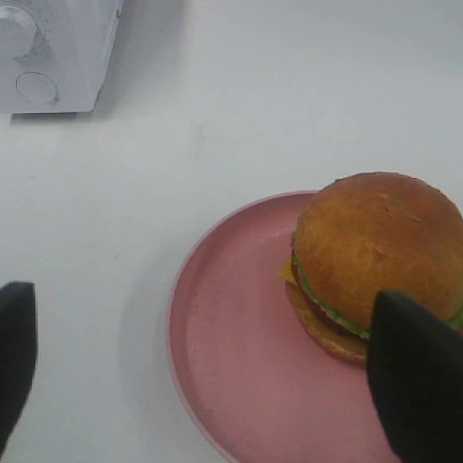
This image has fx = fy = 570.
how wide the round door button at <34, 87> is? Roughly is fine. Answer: Approx. 35 mm.
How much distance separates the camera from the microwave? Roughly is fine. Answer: Approx. 444 mm.
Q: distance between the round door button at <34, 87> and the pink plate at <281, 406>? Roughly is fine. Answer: Approx. 336 mm.
